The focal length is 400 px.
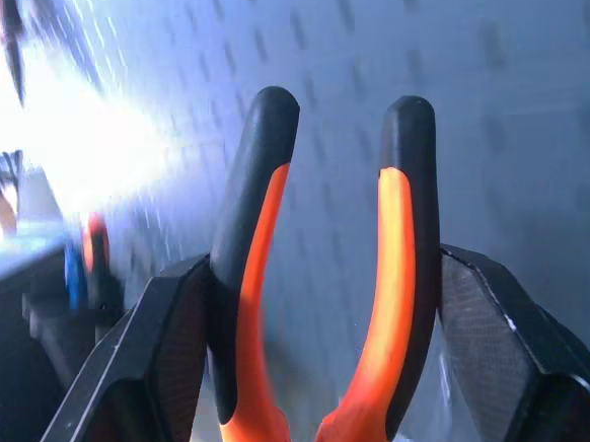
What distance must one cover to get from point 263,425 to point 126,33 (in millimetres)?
258

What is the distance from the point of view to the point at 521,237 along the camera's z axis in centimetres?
14.0

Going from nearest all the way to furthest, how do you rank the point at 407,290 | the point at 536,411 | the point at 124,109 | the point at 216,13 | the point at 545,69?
the point at 536,411 → the point at 407,290 → the point at 545,69 → the point at 216,13 → the point at 124,109

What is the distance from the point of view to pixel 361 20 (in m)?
0.148

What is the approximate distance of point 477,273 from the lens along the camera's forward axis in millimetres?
78

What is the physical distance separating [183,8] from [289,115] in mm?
150

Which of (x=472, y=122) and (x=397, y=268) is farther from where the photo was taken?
(x=472, y=122)

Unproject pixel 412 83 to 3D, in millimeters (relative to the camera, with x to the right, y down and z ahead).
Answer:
(42, -49, 145)

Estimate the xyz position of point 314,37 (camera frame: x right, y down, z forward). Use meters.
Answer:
(0.008, -0.075, 0.163)

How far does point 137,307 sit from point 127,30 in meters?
0.240

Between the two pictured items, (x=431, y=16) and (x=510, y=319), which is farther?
(x=431, y=16)

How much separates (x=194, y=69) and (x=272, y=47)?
63 millimetres

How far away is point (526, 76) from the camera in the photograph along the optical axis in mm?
122

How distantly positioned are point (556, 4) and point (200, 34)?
0.517 feet

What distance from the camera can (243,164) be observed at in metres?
0.091

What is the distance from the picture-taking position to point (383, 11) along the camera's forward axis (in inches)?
5.55

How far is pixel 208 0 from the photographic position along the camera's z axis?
192 mm

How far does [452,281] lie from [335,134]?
0.104 m

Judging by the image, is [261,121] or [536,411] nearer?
[536,411]

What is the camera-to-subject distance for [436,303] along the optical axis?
0.089 metres

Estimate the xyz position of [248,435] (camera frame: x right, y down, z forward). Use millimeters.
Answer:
(-9, 44, 80)

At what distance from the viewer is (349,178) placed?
0.179 meters

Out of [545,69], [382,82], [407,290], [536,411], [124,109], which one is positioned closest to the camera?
[536,411]
